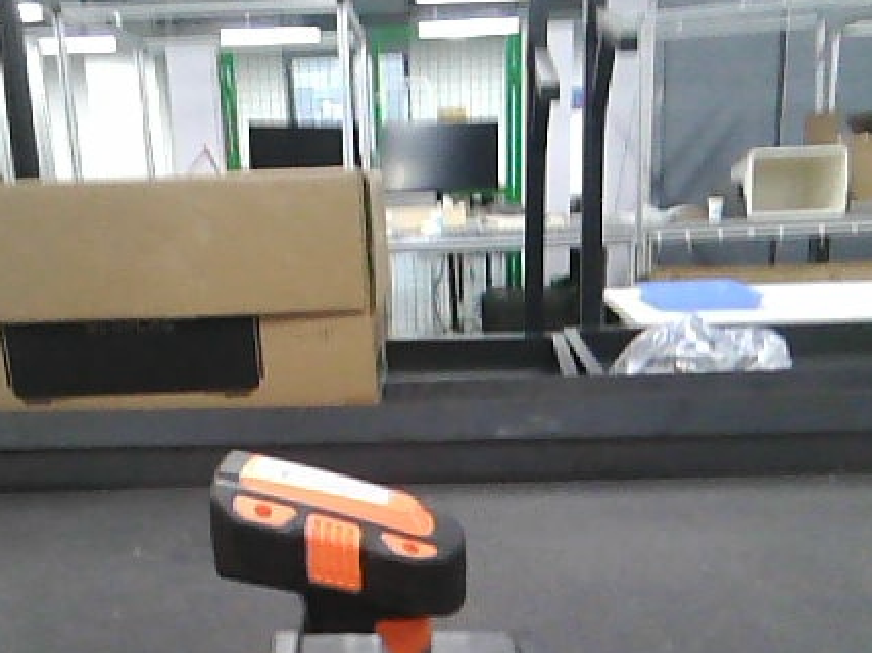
1. Need to know how long the dark rectangular panel is before moving on. A rough figure will do.
~250 mm
2. How wide does the dark rectangular panel measure? A rough figure will do.
~71 mm
3. Looking at this photo, what's the depth of the dark rectangular panel? A rough figure will do.
~999 mm
